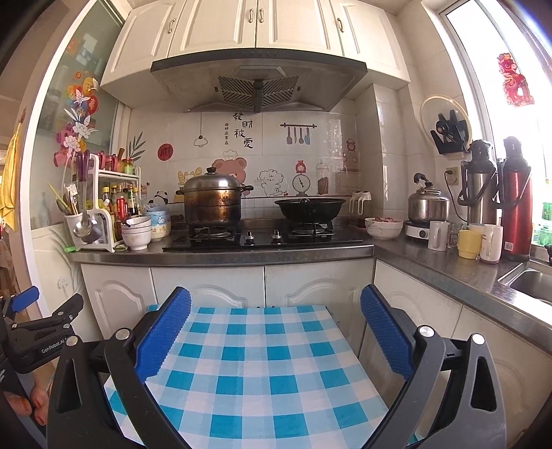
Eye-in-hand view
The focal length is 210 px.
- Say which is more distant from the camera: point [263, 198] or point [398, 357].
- point [263, 198]
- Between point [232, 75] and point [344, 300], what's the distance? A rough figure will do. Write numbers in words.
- one thousand twenty-three millimetres
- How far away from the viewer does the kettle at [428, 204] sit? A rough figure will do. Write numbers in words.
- six hundred eighty-one millimetres
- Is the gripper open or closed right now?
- The gripper is open, with its blue-tipped fingers spread wide apart.
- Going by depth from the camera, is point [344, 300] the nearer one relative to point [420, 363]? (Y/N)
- N
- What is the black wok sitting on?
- The gas stove
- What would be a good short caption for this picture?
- Robot gripper in a home kitchen
